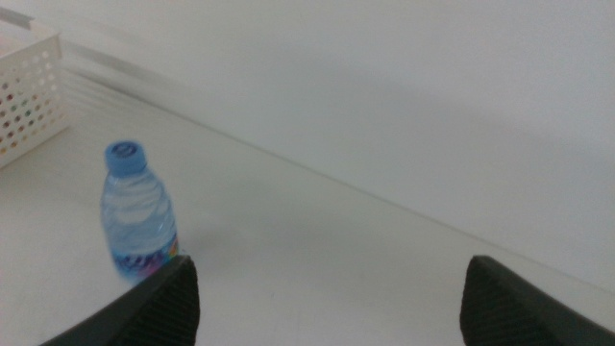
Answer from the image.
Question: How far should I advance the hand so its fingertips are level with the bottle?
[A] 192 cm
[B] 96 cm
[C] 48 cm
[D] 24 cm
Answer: [D]

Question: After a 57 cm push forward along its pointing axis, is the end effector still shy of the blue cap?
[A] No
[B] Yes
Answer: [A]

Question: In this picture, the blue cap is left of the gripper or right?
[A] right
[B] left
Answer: [B]

